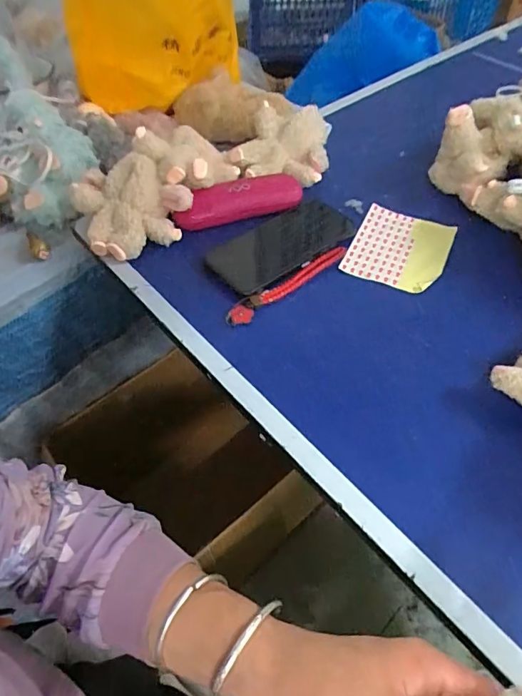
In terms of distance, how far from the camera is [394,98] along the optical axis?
2.319 ft

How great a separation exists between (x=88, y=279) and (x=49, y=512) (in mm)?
303

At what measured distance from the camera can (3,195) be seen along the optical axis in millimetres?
565

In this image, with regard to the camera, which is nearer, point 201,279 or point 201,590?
point 201,590

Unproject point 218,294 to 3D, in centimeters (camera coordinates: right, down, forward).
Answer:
(-4.3, -5.4, 46.9)

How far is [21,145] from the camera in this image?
0.570 m

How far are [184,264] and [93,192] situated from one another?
0.133 m

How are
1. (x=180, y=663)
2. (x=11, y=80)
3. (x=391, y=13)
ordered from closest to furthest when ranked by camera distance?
(x=180, y=663), (x=11, y=80), (x=391, y=13)

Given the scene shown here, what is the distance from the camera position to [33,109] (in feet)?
1.902

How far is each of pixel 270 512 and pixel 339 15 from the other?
1714 millimetres

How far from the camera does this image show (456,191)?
0.545 m

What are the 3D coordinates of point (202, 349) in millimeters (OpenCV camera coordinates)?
(-54, 1, 432)

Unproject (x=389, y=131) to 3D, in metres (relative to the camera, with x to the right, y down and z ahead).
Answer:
(0.181, -0.304, 0.654)

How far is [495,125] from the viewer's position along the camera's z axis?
0.544 meters

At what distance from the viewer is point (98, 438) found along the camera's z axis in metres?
0.748

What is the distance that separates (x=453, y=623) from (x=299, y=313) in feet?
0.930

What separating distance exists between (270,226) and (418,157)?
0.235m

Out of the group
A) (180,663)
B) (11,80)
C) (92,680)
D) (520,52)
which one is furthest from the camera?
(520,52)

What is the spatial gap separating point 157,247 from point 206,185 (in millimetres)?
91

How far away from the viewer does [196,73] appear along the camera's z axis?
69.7 centimetres

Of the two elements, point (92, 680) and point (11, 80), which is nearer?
point (92, 680)

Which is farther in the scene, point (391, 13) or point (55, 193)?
point (391, 13)

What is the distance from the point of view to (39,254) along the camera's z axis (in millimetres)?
537
